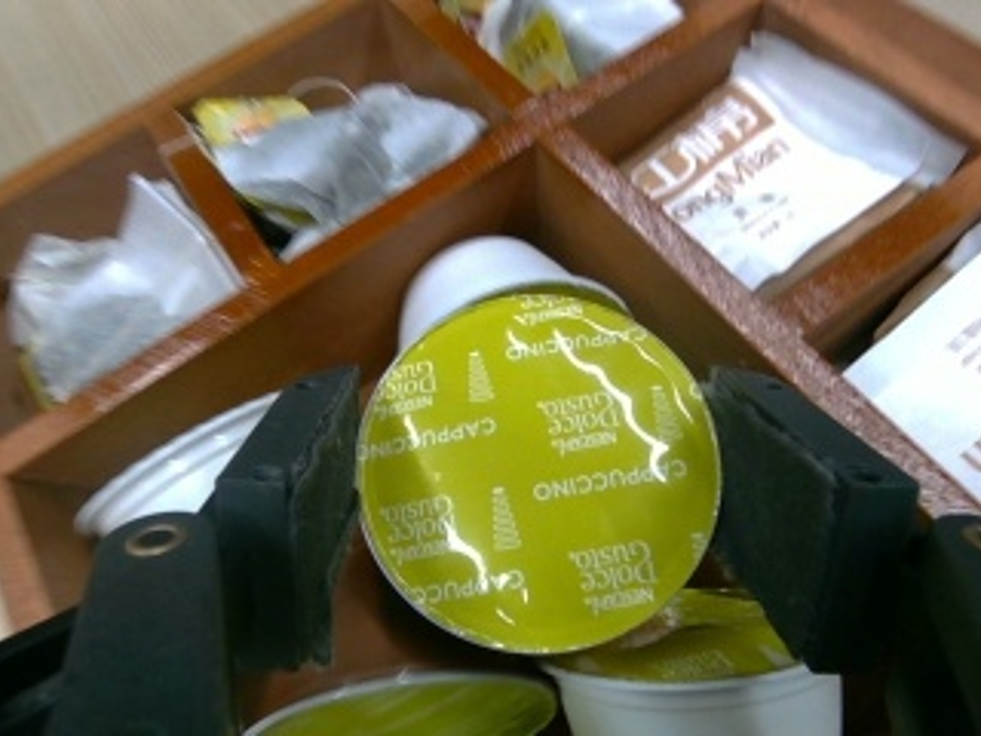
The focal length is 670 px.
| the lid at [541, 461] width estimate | 46mm |
